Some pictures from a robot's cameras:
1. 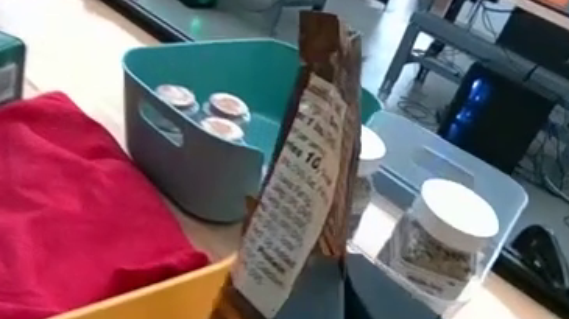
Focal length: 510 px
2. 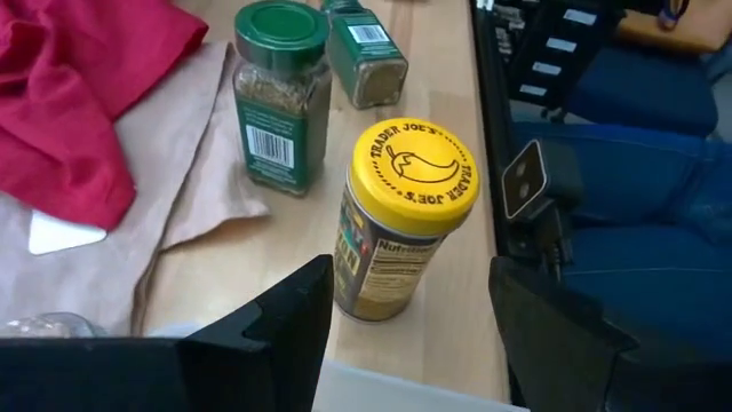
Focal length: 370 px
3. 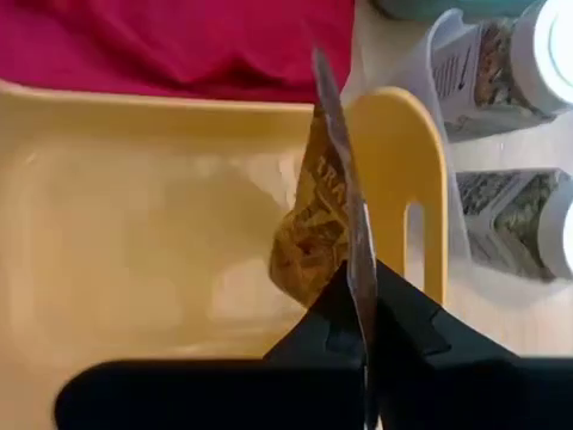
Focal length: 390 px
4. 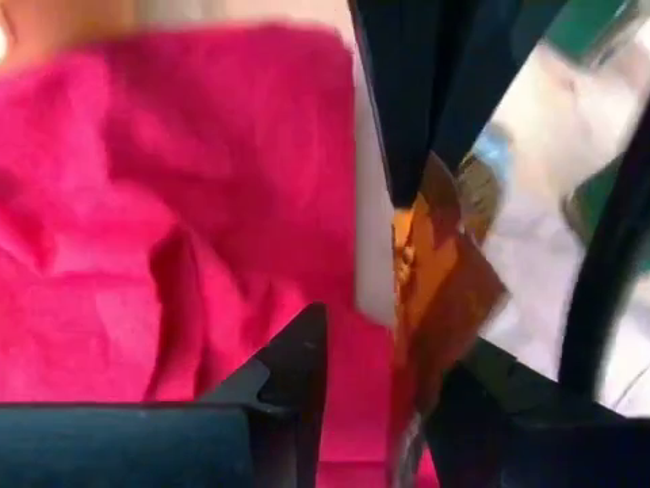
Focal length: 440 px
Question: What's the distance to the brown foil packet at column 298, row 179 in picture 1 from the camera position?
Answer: Around 11.5 cm.

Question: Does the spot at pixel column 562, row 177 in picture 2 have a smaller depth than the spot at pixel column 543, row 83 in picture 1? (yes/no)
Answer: Yes.

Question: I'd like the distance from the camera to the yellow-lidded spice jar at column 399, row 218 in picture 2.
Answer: Around 12.5 cm.

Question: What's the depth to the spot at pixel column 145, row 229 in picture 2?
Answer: Around 21.3 cm.

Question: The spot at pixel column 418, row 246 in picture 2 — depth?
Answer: Around 13.8 cm.

